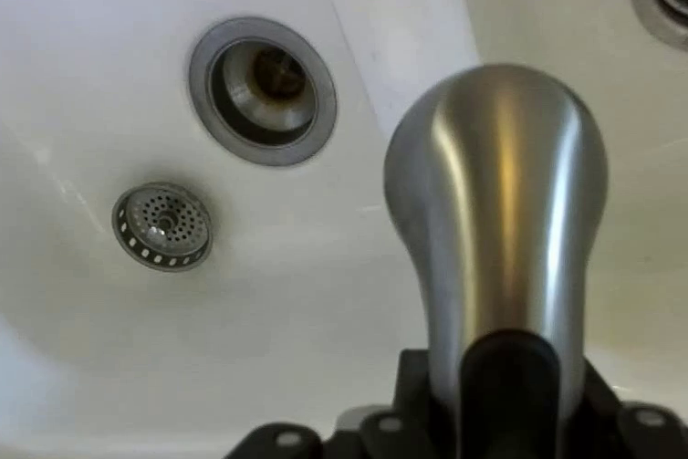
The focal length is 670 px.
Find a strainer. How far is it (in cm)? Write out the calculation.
Position in the image: (161, 224)
Edges: (114, 226), (211, 226)
Span in the image = 211 - 114 = 97 px
True span ~ 8.3 cm
Depth = focal length * true span / span in the image = 670 * 8.3 / 97 = 57.3 cm
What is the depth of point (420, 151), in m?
0.143
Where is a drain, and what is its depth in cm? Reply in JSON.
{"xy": [262, 92], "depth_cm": 49.7}
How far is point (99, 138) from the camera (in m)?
0.543
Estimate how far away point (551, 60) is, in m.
0.440
